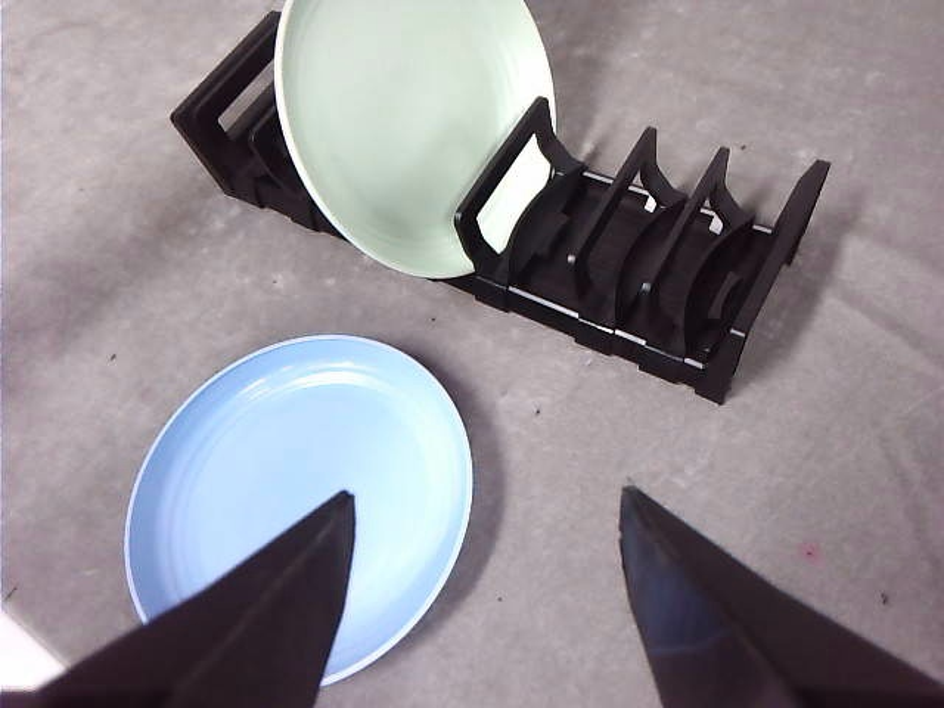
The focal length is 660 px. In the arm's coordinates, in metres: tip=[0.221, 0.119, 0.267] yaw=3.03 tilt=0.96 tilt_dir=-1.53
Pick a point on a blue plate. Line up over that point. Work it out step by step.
Blue plate: at (294, 494)
Going straight down, the gripper lands at: (585, 678)
Offset right in the image ≈ -0.161 m
Offset up in the image ≈ 0.098 m
Image right, in the arm's axes = (cos(yaw), sin(yaw)) = (cos(3.03), sin(3.03)) = (-0.994, 0.111)
Image up, in the arm's axes = (-sin(yaw), cos(yaw)) = (-0.111, -0.994)
Move = offset right * image right + offset up * image up = -0.161 * (-0.994, 0.111) + 0.098 * (-0.111, -0.994) = (0.149, -0.115) m
Goal = tip + move = (0.221, 0.119) + (0.149, -0.115) = (0.370, 0.004) m
Length of the move = sqrt(0.149^2 + (-0.115)^2) = 0.188 m
Lined up before the move (within 0.02 m)? 0.188 >= 0.02, so no
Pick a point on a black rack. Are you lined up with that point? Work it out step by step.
Black rack: at (649, 280)
Going straight down, the gripper lands at: (585, 678)
Offset right in the image ≈ 0.051 m
Offset up in the image ≈ 0.171 m
Image right, in the arm's axes = (cos(yaw), sin(yaw)) = (cos(3.03), sin(3.03)) = (-0.994, 0.111)
Image up, in the arm's axes = (-sin(yaw), cos(yaw)) = (-0.111, -0.994)
Move = offset right * image right + offset up * image up = 0.051 * (-0.994, 0.111) + 0.171 * (-0.111, -0.994) = (-0.070, -0.164) m
Goal = tip + move = (0.221, 0.119) + (-0.070, -0.164) = (0.151, -0.045) m
Length of the move = sqrt((-0.070)^2 + (-0.164)^2) = 0.178 m
Lined up (within 0.02 m)? 0.178 >= 0.02, so no
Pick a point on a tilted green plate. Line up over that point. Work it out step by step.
Tilted green plate: at (407, 127)
Going straight down, the gripper lands at: (585, 678)
Offset right in the image ≈ -0.077 m
Offset up in the image ≈ 0.290 m
Image right, in the arm's axes = (cos(yaw), sin(yaw)) = (cos(3.03), sin(3.03)) = (-0.994, 0.111)
Image up, in the arm's axes = (-sin(yaw), cos(yaw)) = (-0.111, -0.994)
Move = offset right * image right + offset up * image up = -0.077 * (-0.994, 0.111) + 0.290 * (-0.111, -0.994) = (0.044, -0.297) m
Goal = tip + move = (0.221, 0.119) + (0.044, -0.297) = (0.265, -0.178) m
Length of the move = sqrt(0.044^2 + (-0.297)^2) = 0.300 m
Lined up before the move (within 0.02 m)? 0.300 >= 0.02, so no
